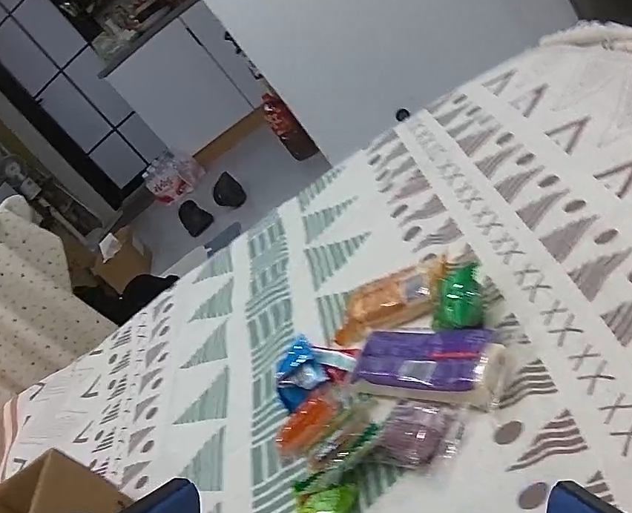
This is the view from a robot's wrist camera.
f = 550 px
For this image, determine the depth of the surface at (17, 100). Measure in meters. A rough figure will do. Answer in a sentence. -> The camera is separated from the surface at (17, 100) by 2.97m.
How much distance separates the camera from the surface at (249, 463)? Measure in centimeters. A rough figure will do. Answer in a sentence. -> The camera is separated from the surface at (249, 463) by 40cm.
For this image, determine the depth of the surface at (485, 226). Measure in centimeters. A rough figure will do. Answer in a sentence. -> Measured from the camera, the surface at (485, 226) is 43cm away.
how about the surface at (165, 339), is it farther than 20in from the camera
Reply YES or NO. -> YES
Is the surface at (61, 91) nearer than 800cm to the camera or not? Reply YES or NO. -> YES
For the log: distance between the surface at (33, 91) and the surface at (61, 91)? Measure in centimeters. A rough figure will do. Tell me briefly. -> Straight-line distance, the surface at (33, 91) to the surface at (61, 91): 20cm.
